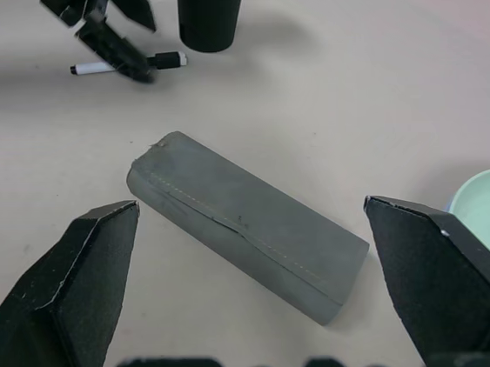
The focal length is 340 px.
Is the case located at (246, 225) over 10cm across?
no
If the cup located at (209, 4) marks the destination, how far should the case located at (246, 225) travel left/right, up/down and forward/back as the camera sees it? In cm, please. Use signs: + is right and down and forward.
[-2.4, -18.7, 9.1]
